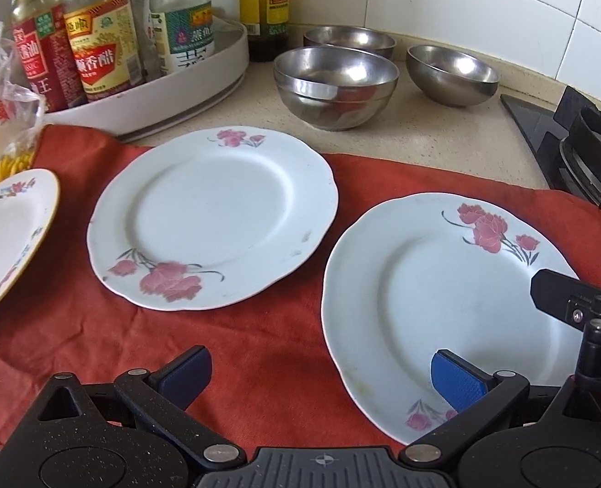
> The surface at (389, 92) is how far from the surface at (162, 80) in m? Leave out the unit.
0.206
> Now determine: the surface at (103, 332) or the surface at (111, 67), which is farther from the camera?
surface at (111, 67)
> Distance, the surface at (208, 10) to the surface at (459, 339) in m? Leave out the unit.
0.347
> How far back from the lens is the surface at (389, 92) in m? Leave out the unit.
0.268
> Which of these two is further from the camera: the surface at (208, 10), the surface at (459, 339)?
surface at (208, 10)
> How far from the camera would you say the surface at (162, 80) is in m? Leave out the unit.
0.276
